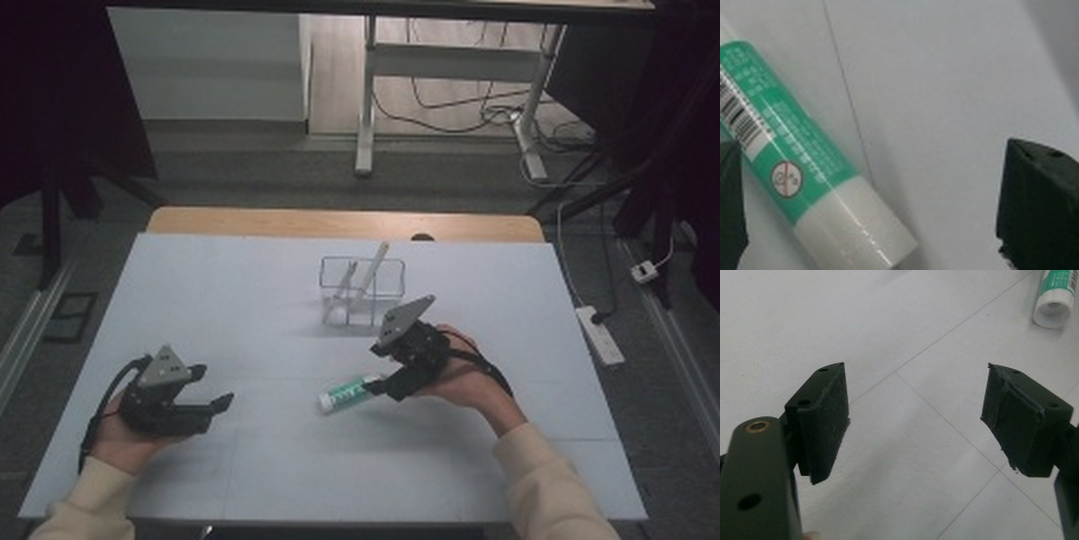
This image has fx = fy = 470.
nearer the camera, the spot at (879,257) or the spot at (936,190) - the spot at (879,257)
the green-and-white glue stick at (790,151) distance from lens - 128 millimeters
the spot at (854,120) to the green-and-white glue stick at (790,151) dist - 40 millimeters
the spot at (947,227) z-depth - 153 millimeters
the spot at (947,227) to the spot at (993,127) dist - 40 millimeters
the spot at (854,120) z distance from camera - 164 millimeters
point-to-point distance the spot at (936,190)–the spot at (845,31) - 68 millimeters
